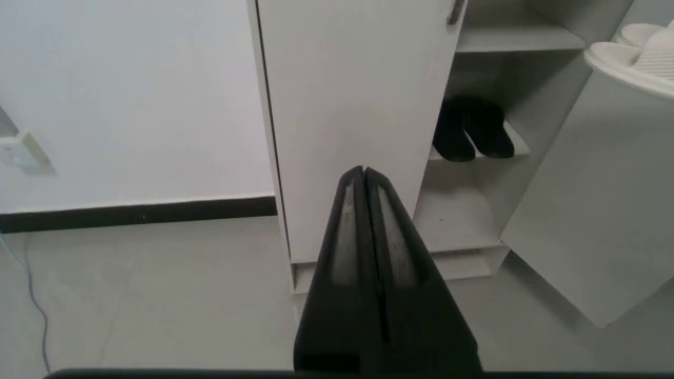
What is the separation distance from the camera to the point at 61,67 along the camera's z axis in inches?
24.87

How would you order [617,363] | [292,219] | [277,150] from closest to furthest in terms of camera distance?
[277,150], [292,219], [617,363]

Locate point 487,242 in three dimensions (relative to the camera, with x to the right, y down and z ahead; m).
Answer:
(0.327, 0.104, 0.748)

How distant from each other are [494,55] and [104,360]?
39.12 inches

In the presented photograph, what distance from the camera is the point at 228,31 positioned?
620 mm

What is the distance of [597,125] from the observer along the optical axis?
0.502m

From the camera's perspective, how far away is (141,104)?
0.696 metres

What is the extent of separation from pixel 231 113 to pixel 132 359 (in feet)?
1.749

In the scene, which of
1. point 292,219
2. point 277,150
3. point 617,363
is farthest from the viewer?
point 617,363

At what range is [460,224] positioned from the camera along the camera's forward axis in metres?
0.780

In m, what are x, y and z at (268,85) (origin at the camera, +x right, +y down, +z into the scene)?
(-0.080, -0.129, 0.410)

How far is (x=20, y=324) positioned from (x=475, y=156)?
99.6cm

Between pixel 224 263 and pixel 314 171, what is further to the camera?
pixel 224 263

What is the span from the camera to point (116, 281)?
2.650ft

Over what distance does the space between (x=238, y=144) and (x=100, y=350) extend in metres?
0.507

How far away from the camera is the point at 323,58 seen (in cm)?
40.0

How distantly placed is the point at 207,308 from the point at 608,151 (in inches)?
31.21

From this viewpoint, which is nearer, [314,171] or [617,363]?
[314,171]

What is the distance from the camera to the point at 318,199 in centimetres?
56.3

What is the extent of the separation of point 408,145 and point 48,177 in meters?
0.810

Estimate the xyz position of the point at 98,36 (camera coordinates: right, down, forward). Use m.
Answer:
(-0.413, -0.276, 0.603)

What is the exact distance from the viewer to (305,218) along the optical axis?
23.19 inches
